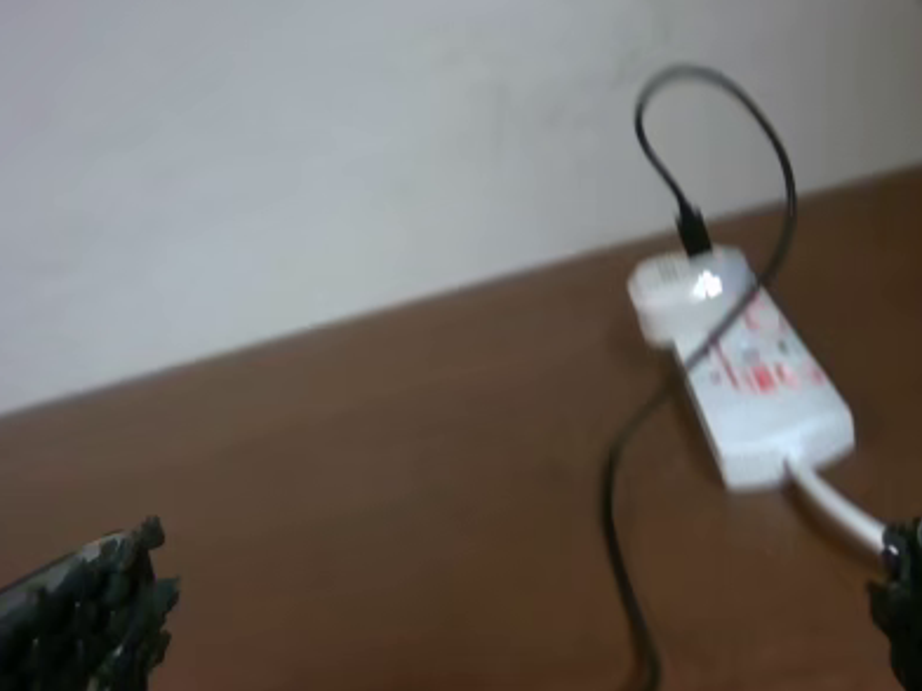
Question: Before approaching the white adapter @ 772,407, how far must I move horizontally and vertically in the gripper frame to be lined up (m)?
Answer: 0.115 metres right, 0.126 metres down

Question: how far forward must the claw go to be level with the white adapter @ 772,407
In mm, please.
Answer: Roughly 237 millimetres

